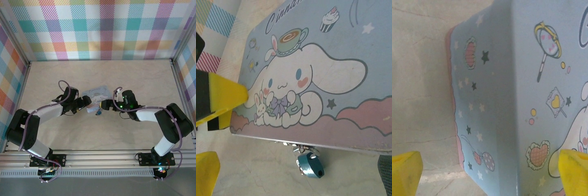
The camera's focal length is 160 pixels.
[request] Work out where to send the fingers, relative to themselves, to reach the tiny blue-teal padlock seen at <310, 165>. No need to be exact.
[reply] Right: 0 inches / down: 2 inches / forward: 2 inches
[request] Is the pastel cartoon tin seen at <339, 61> inside 1 inch of the manipulator's finger tips?
[reply] No
